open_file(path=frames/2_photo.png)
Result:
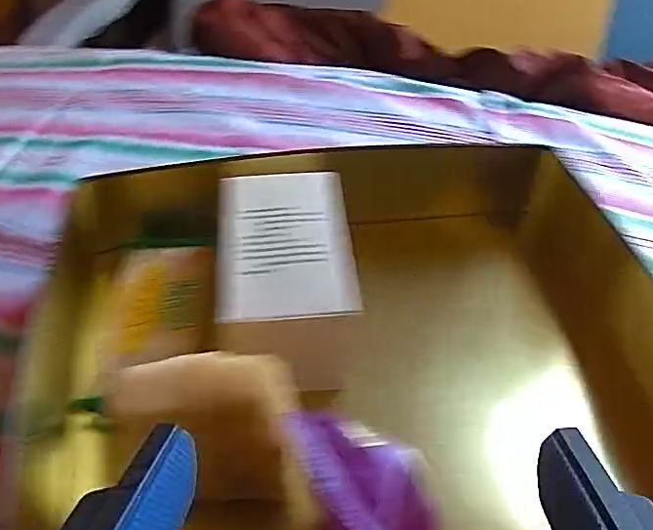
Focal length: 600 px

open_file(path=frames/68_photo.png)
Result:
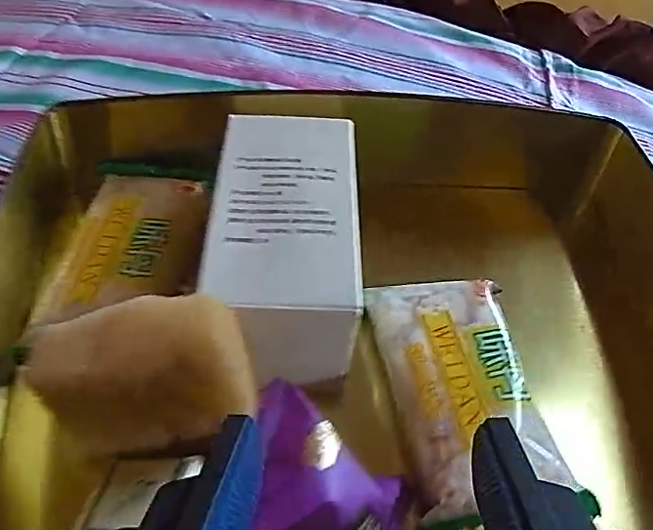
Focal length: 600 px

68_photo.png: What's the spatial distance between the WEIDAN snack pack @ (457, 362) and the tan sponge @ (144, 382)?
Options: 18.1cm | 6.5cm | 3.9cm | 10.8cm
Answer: 10.8cm
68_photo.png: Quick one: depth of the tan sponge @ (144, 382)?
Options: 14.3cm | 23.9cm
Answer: 14.3cm
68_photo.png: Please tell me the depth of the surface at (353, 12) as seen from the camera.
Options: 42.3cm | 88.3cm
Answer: 42.3cm
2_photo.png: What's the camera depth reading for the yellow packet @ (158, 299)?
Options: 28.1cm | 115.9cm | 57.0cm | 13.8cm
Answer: 28.1cm
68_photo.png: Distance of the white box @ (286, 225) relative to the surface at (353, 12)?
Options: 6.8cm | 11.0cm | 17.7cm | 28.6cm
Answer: 28.6cm
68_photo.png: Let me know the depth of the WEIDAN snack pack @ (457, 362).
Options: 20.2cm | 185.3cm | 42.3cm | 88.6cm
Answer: 20.2cm
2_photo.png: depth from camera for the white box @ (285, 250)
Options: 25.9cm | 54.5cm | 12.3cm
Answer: 25.9cm
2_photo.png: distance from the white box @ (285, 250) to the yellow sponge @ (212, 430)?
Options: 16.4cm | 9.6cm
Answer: 9.6cm
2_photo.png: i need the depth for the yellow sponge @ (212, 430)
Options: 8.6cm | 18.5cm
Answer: 18.5cm
